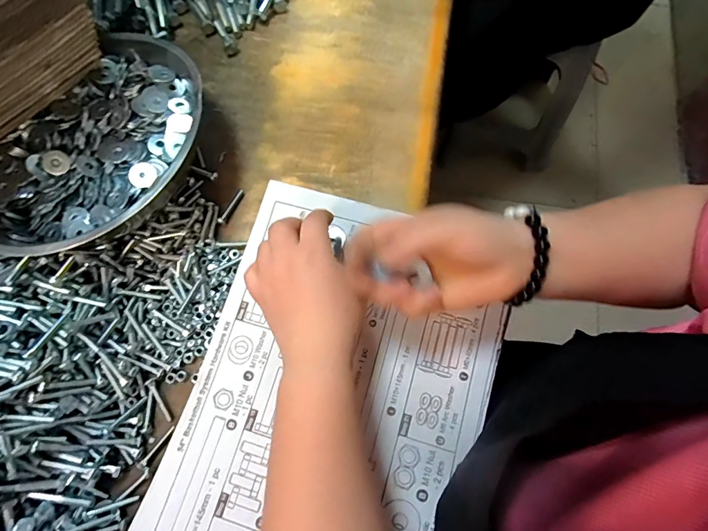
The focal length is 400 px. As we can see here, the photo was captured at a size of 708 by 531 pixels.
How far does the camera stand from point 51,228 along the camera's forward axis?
15.09 inches

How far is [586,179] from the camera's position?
1.240 meters

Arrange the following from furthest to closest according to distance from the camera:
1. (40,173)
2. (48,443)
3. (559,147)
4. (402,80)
1. (559,147)
2. (402,80)
3. (40,173)
4. (48,443)

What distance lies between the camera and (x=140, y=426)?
36.1 centimetres

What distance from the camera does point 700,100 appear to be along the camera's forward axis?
1169 millimetres

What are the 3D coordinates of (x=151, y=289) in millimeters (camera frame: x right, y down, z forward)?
(-197, 23, 388)

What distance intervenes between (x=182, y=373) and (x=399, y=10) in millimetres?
480

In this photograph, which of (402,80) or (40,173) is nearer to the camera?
(40,173)

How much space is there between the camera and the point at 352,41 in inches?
18.86

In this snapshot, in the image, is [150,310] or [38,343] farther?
[150,310]

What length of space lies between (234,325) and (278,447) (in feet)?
0.461

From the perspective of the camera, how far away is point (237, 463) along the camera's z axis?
1.073 ft

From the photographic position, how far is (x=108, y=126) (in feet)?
1.345

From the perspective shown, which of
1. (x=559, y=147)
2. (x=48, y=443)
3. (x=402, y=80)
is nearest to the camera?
(x=48, y=443)

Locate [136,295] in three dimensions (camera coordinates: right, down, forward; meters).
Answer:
(-0.209, 0.029, 0.382)

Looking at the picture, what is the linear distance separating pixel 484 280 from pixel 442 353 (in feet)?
0.346

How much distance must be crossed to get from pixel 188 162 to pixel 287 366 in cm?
26.9

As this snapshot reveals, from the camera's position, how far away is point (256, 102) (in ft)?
1.513

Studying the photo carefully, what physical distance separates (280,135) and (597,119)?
1318 millimetres

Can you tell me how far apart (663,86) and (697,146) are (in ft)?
1.200

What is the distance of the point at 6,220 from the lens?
1.250 ft

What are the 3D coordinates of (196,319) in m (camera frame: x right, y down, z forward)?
(-0.151, 0.051, 0.380)

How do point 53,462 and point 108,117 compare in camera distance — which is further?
point 108,117
